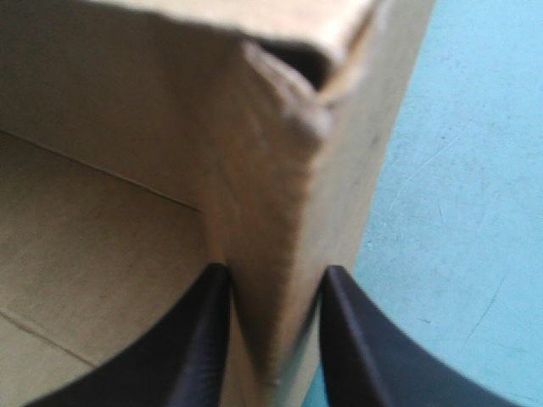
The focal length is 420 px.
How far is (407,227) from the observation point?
0.811ft

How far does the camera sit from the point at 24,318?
231 mm

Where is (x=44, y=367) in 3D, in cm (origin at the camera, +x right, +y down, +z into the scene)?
(-11.6, 9.4, 21.7)

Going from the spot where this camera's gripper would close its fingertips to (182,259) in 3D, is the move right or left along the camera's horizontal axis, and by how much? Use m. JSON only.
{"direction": "left", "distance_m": 0.052}

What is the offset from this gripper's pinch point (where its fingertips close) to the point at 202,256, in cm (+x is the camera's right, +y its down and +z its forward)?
(-4.1, 1.0, 12.1)

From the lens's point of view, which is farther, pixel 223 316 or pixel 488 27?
pixel 488 27

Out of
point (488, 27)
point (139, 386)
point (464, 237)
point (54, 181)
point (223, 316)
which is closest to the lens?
point (139, 386)

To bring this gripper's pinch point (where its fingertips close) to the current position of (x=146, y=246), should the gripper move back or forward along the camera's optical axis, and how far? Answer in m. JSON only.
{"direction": "forward", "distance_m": 0.127}

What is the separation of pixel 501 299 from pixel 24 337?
0.833ft

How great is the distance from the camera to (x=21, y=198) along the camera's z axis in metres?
0.271

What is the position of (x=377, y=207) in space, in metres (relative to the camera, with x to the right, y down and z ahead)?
(0.065, 0.014, 0.255)

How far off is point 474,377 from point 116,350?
180 millimetres

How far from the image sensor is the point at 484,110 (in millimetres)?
289

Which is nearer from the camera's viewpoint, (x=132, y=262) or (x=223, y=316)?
(x=223, y=316)

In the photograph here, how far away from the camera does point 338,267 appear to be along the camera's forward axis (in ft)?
0.382

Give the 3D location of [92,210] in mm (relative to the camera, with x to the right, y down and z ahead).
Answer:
(-111, 17, 263)

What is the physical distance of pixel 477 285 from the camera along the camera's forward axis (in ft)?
0.750

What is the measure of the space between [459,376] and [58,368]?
21.2 cm

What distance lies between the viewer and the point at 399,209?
25.3 cm

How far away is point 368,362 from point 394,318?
161 mm

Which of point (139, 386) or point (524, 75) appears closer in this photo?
point (139, 386)

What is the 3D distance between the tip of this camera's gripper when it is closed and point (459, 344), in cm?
14.0

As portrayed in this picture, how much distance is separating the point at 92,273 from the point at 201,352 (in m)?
0.187

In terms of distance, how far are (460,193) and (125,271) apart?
204mm

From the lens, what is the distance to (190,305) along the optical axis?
0.093 metres

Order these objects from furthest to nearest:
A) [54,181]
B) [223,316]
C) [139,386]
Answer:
[54,181] > [223,316] > [139,386]

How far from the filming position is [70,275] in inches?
9.52
